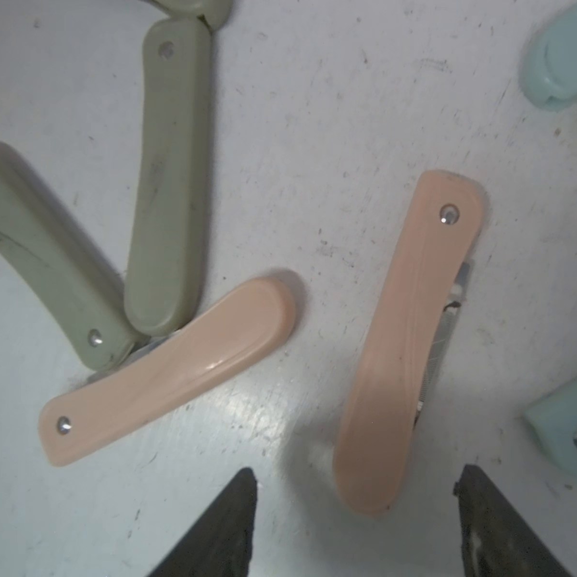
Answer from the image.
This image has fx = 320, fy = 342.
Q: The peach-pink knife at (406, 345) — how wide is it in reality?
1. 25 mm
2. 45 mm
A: 1. 25 mm
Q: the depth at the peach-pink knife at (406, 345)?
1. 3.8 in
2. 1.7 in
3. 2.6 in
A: 1. 3.8 in
